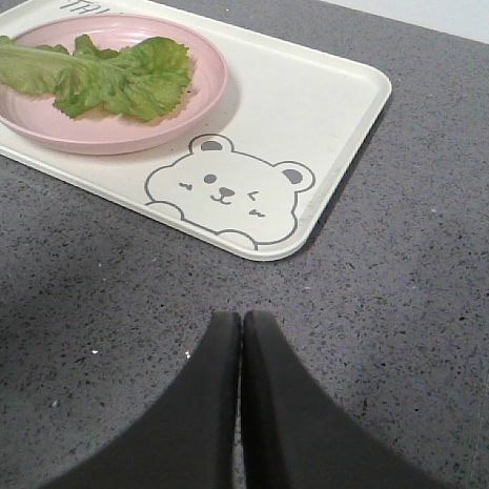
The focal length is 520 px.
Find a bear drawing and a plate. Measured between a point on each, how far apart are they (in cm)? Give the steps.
Bear drawing: at (240, 197), depth ≈ 38.0 cm
Plate: at (100, 131), depth ≈ 41.2 cm
Gap in the image plane ≈ 12.2 cm
Depth gap = 41.2 - 38.0 = 3.2 cm
Straight-line distance = √(gap in the image plane² + depth gap²) = √(12.2² + 3.2²) = 12.6 cm
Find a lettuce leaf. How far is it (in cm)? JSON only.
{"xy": [137, 81], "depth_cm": 44.1}
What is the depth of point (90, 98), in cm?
40.7
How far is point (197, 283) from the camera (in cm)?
32.3
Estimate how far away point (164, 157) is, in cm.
40.4
